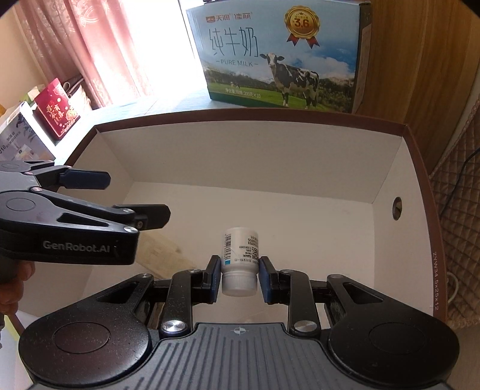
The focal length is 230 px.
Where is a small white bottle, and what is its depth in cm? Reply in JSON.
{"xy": [240, 257], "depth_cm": 13.1}
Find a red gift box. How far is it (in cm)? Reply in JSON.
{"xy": [57, 110], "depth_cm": 45.6}
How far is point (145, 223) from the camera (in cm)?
14.4
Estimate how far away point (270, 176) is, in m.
0.244
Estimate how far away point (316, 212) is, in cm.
24.5
